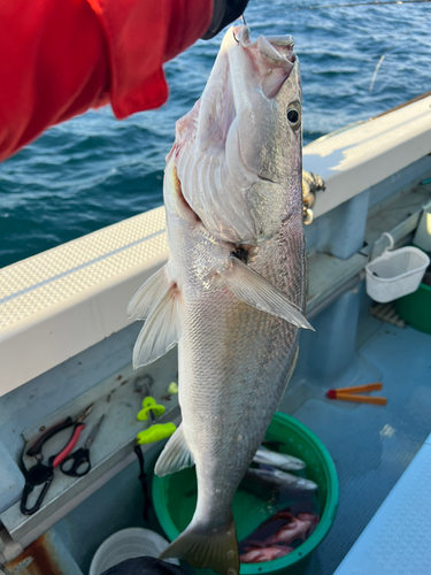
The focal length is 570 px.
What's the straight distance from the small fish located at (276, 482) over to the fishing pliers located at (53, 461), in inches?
17.6 inches.
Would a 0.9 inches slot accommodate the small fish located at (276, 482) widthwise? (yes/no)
No.
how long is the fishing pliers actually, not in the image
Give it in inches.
7.3 inches.
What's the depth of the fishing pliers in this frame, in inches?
32.6 inches.
